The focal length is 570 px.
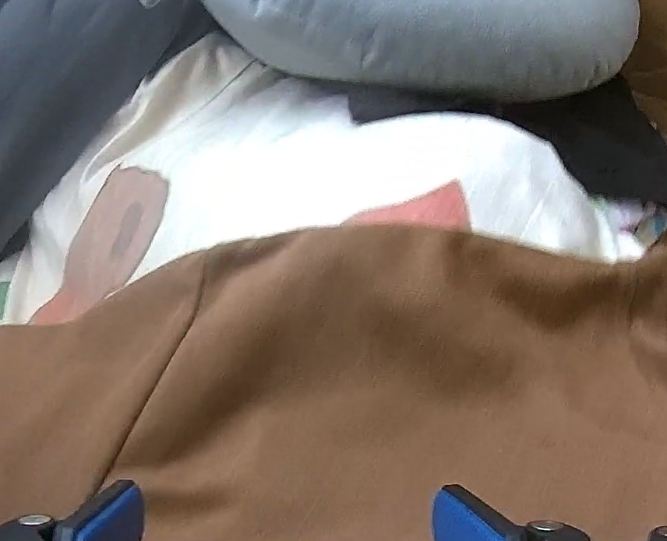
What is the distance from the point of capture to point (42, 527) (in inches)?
3.32

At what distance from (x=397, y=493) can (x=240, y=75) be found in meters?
0.300

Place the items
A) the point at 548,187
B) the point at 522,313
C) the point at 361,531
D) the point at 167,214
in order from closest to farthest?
the point at 361,531 < the point at 522,313 < the point at 548,187 < the point at 167,214

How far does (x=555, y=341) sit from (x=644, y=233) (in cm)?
14.1

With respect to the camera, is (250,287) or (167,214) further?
(167,214)

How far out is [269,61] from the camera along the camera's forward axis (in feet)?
1.081

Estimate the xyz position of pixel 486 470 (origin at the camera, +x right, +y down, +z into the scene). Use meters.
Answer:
(0.054, 0.068, 0.188)

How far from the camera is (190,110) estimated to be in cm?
36.9

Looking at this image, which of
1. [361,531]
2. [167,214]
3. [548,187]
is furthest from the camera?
[167,214]

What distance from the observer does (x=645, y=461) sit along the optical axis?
177mm

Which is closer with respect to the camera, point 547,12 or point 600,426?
point 600,426

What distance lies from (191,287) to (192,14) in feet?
0.750

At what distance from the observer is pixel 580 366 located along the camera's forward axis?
0.675 ft

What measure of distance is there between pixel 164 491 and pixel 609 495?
160 millimetres

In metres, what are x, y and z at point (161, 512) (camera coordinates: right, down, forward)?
(-0.063, 0.088, 0.192)

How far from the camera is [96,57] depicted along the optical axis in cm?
34.5

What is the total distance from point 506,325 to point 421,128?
0.109 m

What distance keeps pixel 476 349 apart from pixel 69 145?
30.0 cm

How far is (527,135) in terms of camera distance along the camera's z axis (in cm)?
26.7

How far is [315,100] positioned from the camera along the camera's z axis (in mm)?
332

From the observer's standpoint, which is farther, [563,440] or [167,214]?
[167,214]

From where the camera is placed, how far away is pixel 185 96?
37.3 cm

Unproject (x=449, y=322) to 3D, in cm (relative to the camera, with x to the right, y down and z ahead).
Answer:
(4.4, 1.9, 21.6)
